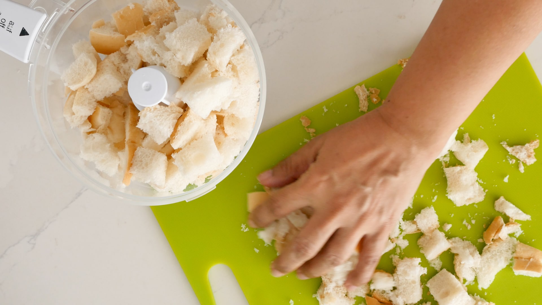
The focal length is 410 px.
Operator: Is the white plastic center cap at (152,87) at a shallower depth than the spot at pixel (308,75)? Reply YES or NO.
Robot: YES
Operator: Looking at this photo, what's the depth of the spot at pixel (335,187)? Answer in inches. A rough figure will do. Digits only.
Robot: 12
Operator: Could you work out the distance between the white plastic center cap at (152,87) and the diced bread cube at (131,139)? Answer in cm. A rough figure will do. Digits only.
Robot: 4
